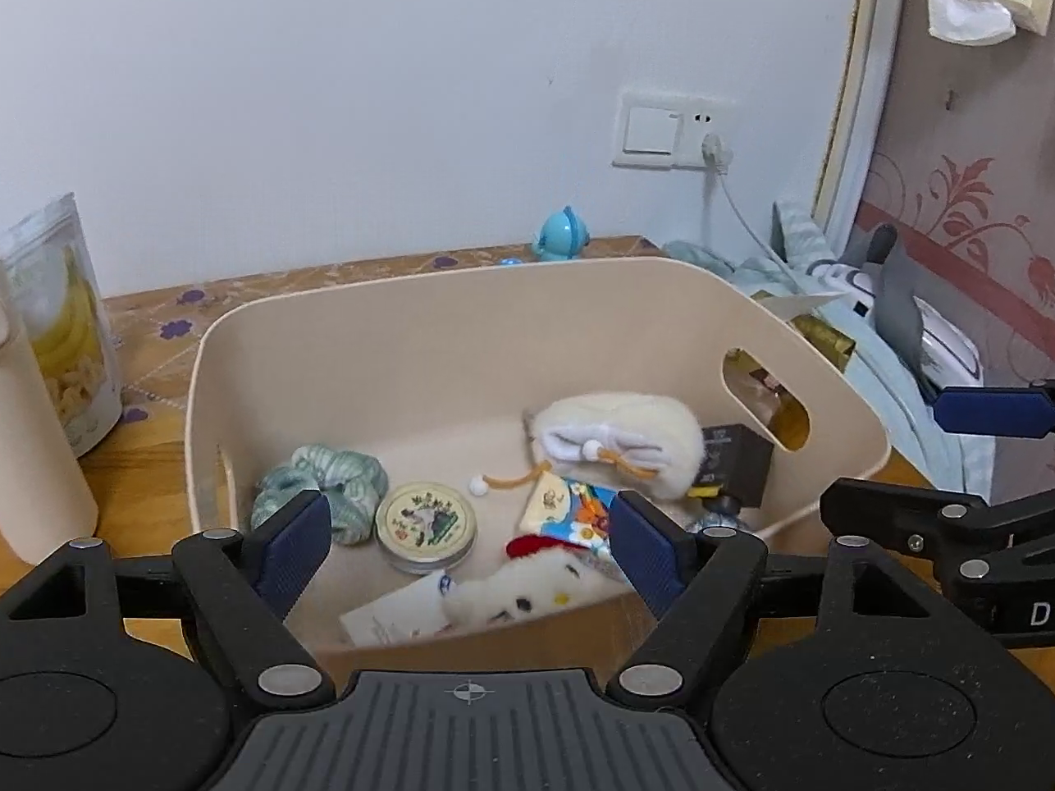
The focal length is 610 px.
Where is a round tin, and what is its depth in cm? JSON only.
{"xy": [425, 519], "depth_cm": 30.8}
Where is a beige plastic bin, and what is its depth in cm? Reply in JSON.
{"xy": [425, 371], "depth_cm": 35.3}
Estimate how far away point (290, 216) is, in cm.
55.2
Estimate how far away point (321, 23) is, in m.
0.46
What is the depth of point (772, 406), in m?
0.35
